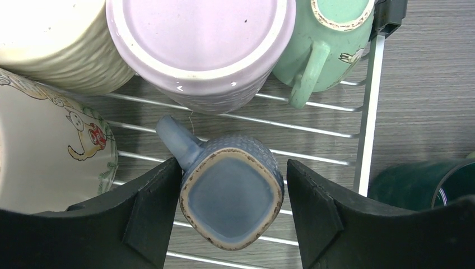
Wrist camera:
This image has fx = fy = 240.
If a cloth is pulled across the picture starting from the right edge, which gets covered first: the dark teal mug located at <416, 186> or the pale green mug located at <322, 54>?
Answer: the dark teal mug
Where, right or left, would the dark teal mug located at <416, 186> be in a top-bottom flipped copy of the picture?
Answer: right
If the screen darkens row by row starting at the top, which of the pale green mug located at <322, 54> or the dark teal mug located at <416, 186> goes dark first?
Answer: the pale green mug
